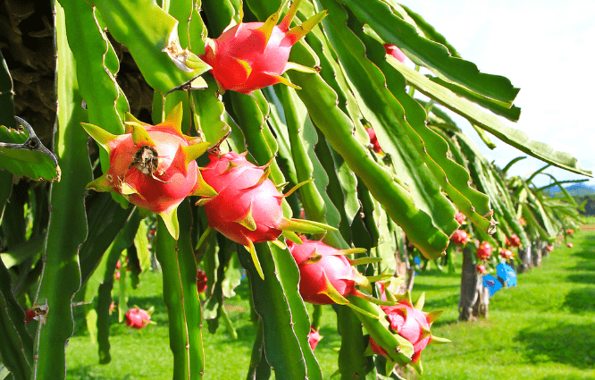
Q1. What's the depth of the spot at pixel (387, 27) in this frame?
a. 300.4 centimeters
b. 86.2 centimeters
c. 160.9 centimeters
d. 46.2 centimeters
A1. b

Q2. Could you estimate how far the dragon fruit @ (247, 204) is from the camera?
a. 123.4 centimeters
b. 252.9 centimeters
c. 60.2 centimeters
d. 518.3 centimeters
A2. c

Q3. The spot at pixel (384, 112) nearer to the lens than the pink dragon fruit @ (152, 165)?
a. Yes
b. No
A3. b

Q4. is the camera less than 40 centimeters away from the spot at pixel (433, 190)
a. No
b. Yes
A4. a

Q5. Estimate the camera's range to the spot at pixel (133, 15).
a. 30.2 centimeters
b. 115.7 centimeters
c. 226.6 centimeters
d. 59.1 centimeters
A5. d

